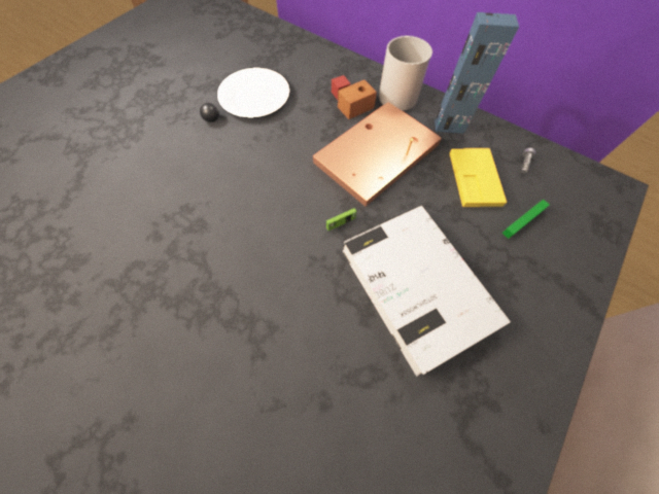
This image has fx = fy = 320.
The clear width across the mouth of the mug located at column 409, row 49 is 0.076 meters.
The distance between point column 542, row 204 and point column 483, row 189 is 0.095 meters.
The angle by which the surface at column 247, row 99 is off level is 0°.
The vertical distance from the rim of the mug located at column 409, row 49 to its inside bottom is 0.094 meters.
